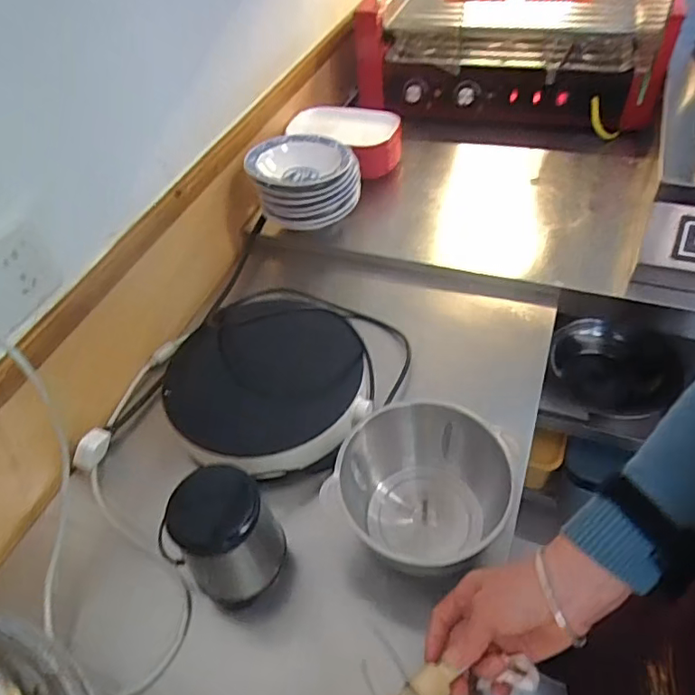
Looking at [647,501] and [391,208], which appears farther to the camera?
[391,208]

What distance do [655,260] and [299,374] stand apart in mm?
521

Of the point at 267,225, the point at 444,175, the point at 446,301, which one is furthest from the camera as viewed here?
the point at 444,175

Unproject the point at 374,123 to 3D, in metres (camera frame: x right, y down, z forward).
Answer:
(0.052, -0.430, 1.044)

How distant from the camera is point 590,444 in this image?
108.3 centimetres

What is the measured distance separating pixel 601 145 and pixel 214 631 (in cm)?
103.3

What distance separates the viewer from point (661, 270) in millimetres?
763

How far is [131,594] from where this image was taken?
2.188 ft

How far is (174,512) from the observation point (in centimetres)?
48.7

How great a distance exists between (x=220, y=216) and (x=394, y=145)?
344mm

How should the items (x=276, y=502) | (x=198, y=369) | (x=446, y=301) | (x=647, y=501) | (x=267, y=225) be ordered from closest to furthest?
(x=647, y=501) < (x=276, y=502) < (x=198, y=369) < (x=446, y=301) < (x=267, y=225)

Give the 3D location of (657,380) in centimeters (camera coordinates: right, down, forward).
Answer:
(58.3, 6.3, 103.3)

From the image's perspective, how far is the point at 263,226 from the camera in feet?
3.064

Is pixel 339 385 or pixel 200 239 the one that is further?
pixel 200 239

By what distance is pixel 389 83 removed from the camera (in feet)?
3.650

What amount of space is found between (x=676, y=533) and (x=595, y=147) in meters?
0.864

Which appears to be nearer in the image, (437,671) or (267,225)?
(437,671)

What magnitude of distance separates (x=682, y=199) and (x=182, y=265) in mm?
816

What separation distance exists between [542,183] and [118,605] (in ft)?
3.035

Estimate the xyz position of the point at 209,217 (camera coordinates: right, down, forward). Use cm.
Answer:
(-24.8, -23.3, 97.3)

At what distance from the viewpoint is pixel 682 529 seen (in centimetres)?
37.7

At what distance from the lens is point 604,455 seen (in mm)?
1073

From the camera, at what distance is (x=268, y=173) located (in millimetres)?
876
